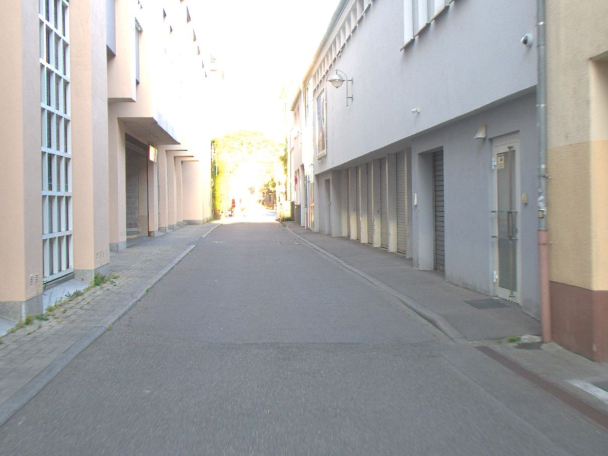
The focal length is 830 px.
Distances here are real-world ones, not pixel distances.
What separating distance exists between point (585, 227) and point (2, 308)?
648cm

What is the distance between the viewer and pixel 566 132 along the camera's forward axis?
29.1 feet

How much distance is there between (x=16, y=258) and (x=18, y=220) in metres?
0.43

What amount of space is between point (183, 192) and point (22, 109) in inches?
1518

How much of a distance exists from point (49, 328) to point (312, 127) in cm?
3199

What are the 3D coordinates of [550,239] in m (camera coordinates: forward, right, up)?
(9.14, 2.72, -0.13)

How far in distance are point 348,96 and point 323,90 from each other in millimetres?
7780

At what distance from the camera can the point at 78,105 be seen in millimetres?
13908

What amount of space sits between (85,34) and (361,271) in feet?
24.1

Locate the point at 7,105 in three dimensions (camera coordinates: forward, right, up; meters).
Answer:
(9.51, -3.39, 1.34)

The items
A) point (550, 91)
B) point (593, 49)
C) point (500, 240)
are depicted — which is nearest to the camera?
point (593, 49)

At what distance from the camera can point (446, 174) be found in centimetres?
1482

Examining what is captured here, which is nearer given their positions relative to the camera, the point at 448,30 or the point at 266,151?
the point at 448,30

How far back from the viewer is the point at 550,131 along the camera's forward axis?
9120 millimetres

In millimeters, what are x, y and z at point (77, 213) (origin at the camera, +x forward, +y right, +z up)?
(13955, -3796, 236)

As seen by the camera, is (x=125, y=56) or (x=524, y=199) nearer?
(x=524, y=199)

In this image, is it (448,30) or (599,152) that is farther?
(448,30)

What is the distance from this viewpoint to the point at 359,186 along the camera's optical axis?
31113 mm

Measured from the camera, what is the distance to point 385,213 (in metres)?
25.6

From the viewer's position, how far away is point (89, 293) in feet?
42.0

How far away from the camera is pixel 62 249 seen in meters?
13.2

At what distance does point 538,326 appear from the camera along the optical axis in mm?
9905

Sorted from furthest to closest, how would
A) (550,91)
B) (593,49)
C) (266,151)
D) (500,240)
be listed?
(266,151) → (500,240) → (550,91) → (593,49)
